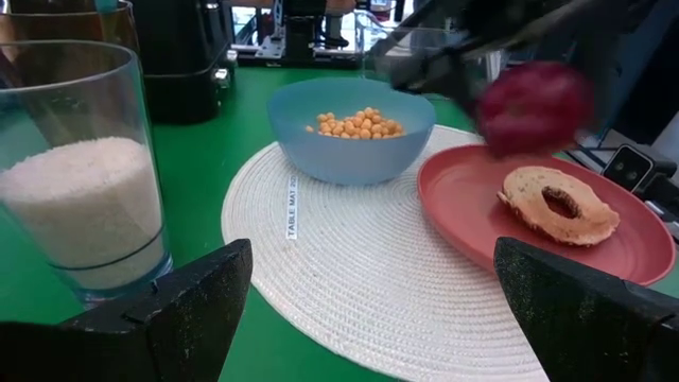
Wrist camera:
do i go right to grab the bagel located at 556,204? yes
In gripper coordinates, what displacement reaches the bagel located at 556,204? right: 19.2 centimeters / down: 6.4 centimeters / forward: 20.5 centimeters
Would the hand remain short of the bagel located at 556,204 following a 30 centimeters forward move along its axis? no
